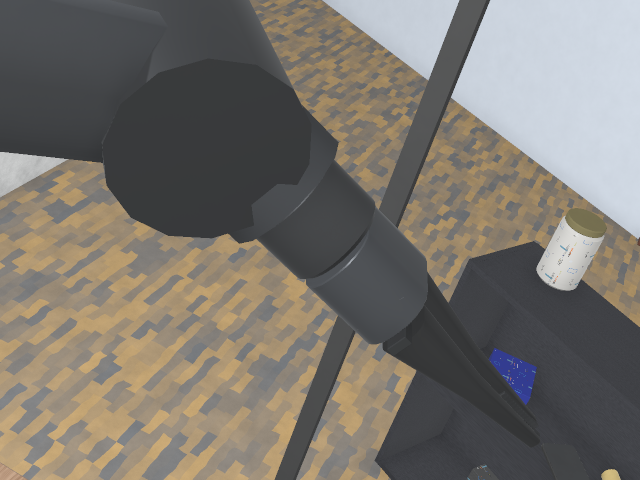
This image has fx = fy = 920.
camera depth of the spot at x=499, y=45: 12 ft
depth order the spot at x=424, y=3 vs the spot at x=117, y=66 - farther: the spot at x=424, y=3
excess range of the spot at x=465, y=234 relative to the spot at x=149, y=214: 9 ft
